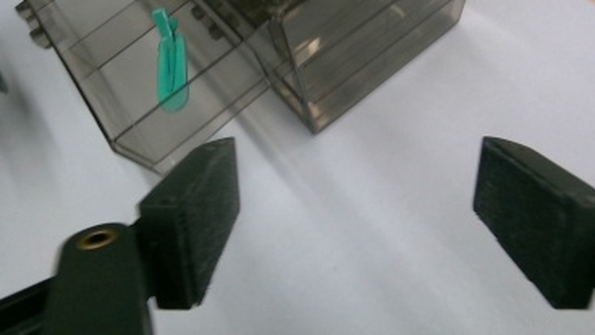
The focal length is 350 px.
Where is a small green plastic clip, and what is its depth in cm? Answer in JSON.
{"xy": [172, 75], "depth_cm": 16.7}
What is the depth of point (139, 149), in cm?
13.8
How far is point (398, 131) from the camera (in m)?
0.220
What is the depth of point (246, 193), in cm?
21.5
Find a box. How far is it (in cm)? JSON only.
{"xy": [304, 20], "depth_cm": 14.3}
